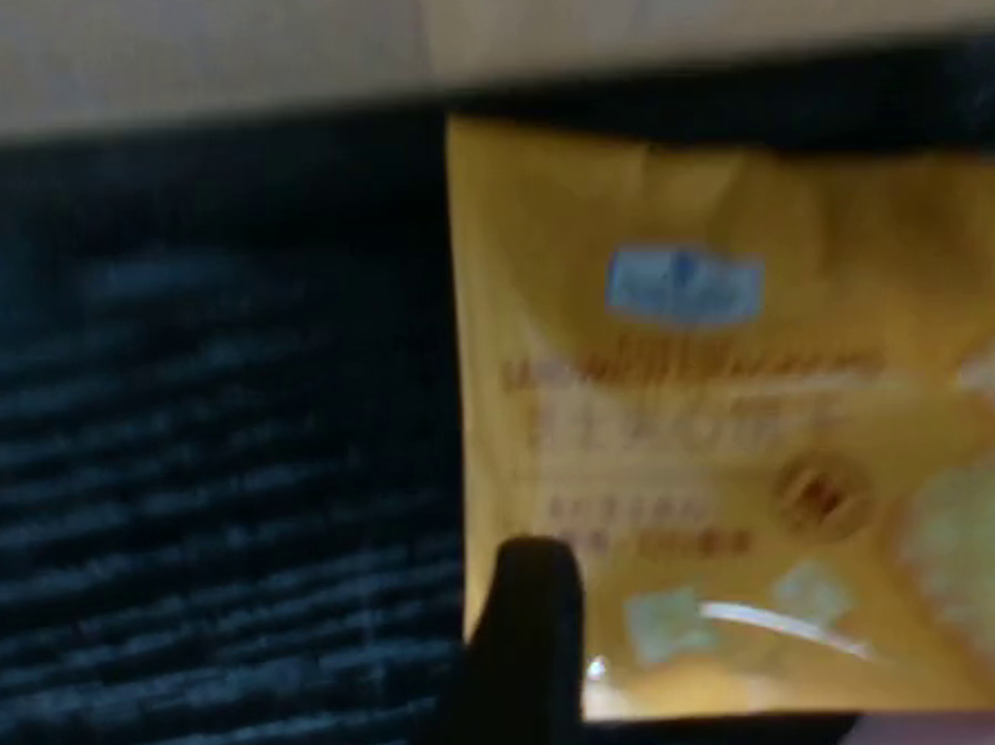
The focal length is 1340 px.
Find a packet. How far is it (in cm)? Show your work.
Location: (844, 415)
Opposite edges: (821, 157), (828, 708)
Span in pixels = √((828 − 821)² + (708 − 157)²) = 551 px
Real span ≈ 5.7 cm
Distance = focal length × real span ÷ span in pixels = 1340 × 5.7 ÷ 551 = 13.9 cm
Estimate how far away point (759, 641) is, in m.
0.129
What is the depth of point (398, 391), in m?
0.150
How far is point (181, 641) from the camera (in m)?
0.147
